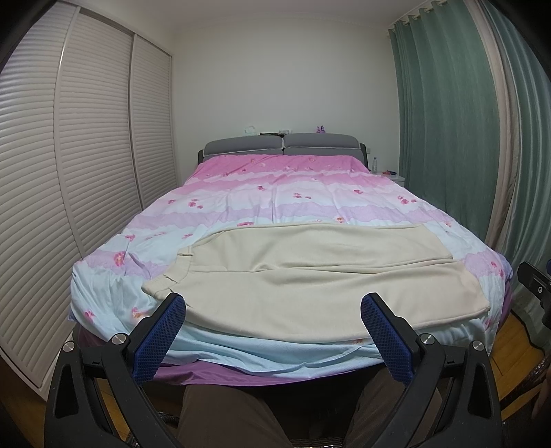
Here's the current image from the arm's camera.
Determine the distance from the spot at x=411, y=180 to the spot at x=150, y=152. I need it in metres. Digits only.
2.91
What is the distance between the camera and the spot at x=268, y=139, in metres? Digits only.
2.17
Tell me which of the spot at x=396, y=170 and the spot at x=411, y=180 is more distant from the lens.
spot at x=396, y=170
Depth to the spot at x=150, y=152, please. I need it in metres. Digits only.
1.85
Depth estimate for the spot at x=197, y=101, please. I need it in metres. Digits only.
2.16
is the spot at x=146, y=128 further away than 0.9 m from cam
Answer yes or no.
yes
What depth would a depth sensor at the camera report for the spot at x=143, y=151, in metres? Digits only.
1.72
